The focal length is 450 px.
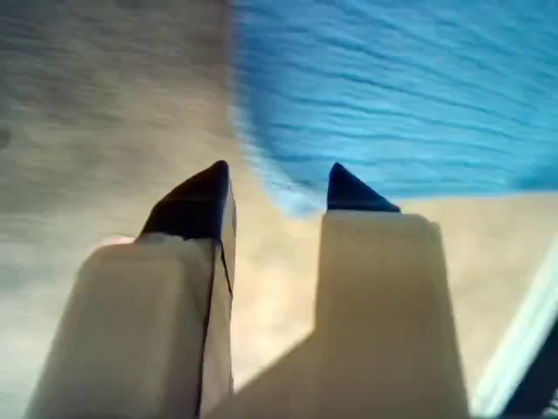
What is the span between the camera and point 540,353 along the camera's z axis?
493 mm

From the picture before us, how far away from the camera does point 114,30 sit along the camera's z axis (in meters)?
0.08

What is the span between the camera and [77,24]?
79mm

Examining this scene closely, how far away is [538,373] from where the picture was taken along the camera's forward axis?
498 mm

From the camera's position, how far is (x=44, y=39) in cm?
7.8
